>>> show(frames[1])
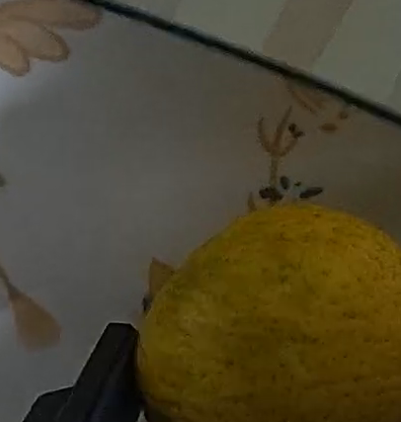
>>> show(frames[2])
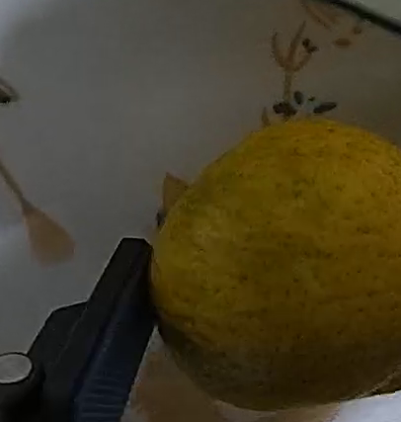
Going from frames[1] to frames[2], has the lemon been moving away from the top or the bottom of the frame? the bottom
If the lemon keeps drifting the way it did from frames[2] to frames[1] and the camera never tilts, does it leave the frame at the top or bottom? bottom
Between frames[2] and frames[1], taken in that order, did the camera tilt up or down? up
